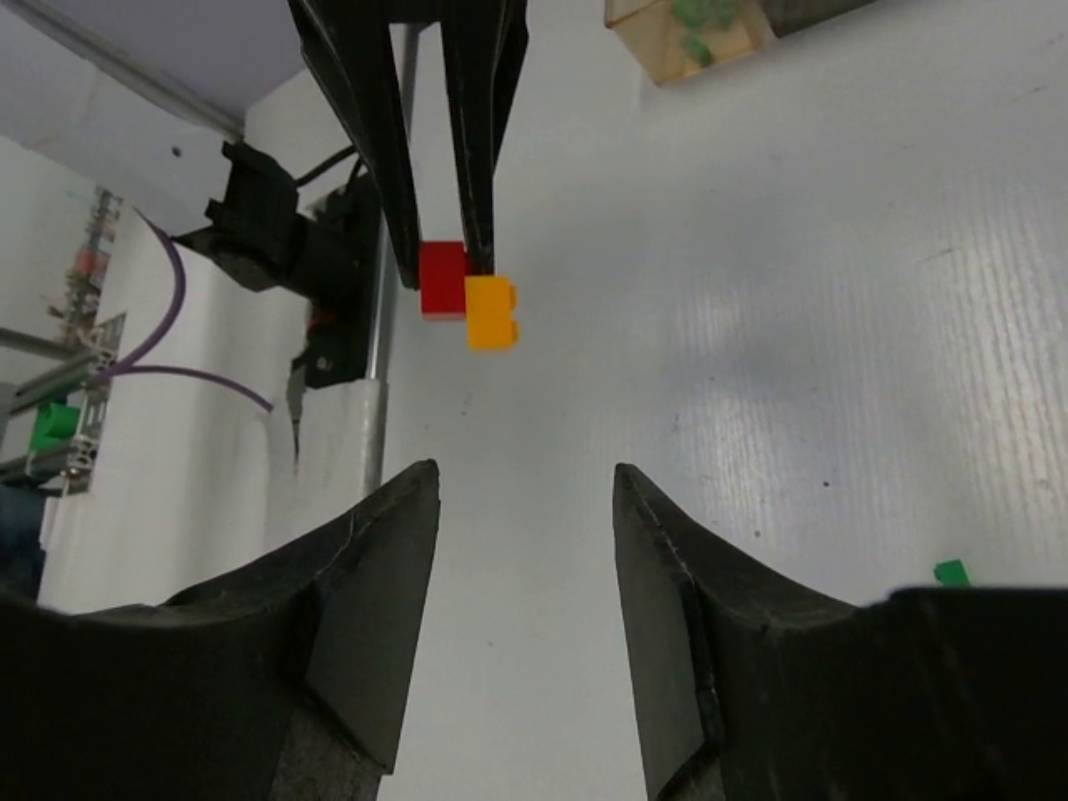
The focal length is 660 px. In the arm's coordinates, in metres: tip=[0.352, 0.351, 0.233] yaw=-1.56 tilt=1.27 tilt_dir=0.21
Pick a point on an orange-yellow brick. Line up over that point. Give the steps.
Orange-yellow brick: pixel (491, 292)
Going straight down, the gripper lands at: (785, 557)
Gap right in the picture ~ 0.005 m (measured in the arm's xy plane; from this camera angle, the point appears left of the landing spot)
Gap up in the picture ~ 0.036 m
Picture right, in the arm's axes = (cos(yaw), sin(yaw)) = (cos(-1.56), sin(-1.56)) = (0.011, -1.000)
Picture up, in the arm's axes = (-sin(yaw), cos(yaw)) = (1.000, 0.011)
Move = gap right * picture right + gap up * picture up = 0.005 * (0.011, -1.000) + 0.036 * (1.000, 0.011) = (0.036, -0.005) m
New position = tip + move = (0.352, 0.351) + (0.036, -0.005) = (0.388, 0.346) m
Length of the move = sqrt(0.036**2 + (-0.005)**2) = 0.036 m
Lined up to begin with (within 0.02 m)? 0.036 >= 0.02, so no
